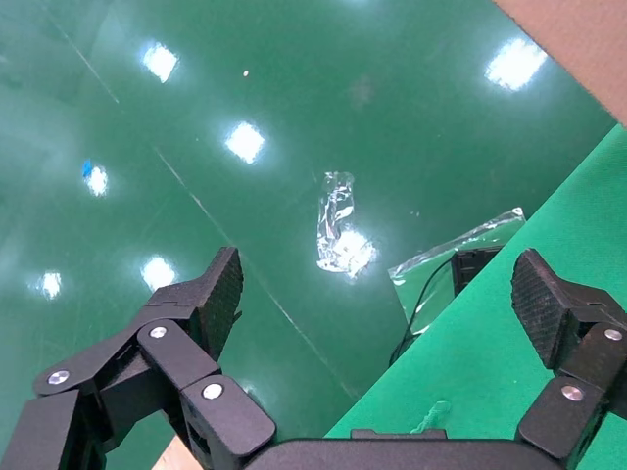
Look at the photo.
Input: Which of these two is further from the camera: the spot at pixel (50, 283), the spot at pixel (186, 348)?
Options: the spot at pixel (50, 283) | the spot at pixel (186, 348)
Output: the spot at pixel (50, 283)
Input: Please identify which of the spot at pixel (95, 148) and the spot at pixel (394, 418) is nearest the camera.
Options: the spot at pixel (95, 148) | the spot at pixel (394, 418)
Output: the spot at pixel (394, 418)
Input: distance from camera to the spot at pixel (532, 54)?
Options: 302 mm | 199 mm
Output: 302 mm
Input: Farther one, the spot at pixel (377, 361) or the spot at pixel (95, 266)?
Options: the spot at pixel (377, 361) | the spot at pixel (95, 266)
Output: the spot at pixel (95, 266)
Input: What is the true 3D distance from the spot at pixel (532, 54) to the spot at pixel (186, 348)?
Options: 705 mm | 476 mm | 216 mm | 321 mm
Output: 321 mm
